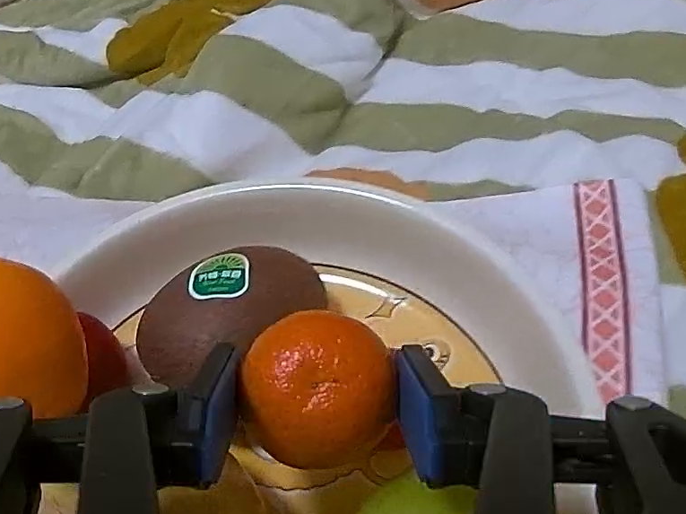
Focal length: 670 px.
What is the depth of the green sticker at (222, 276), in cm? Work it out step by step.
Real span: about 1.8 cm
Edges: (189, 276), (248, 276)
Span in the image = 248 - 189 = 59 px
Distance = focal length * real span / span in the image = 670 * 1.8 / 59 = 20.4 cm
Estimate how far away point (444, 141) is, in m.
0.539
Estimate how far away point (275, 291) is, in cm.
19.9
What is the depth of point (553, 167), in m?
0.447
